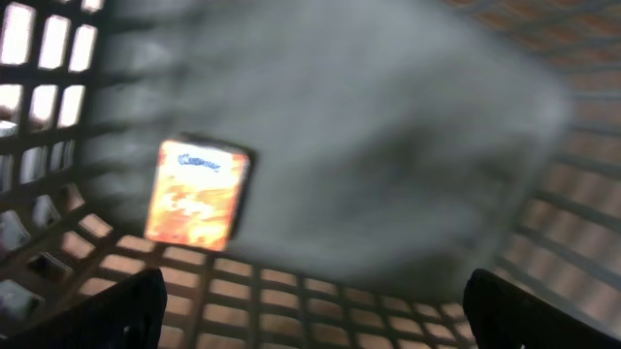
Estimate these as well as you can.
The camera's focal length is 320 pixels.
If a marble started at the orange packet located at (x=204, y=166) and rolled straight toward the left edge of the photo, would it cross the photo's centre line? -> no
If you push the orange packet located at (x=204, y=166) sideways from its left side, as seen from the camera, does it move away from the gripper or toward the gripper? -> toward the gripper
